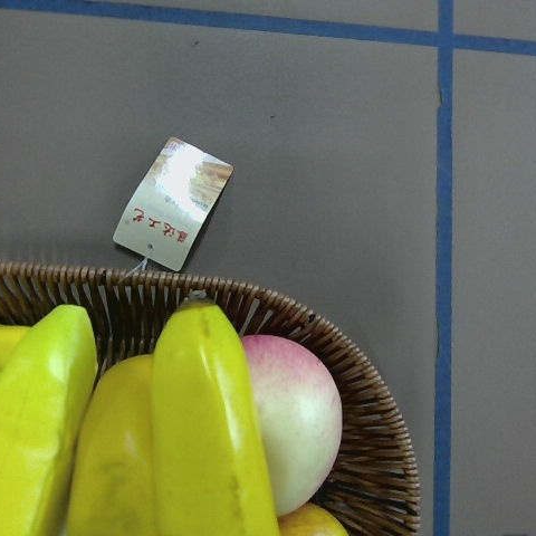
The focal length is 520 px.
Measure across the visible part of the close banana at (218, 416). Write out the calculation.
Physical span ≈ 3.9 cm
Opposite edges: (152, 422), (256, 414)
Apparent span = sqrt((256 - 152)^2 + (422 - 414)^2) = 104 px
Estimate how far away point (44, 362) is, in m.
0.204
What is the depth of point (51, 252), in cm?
29.8
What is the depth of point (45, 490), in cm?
18.6
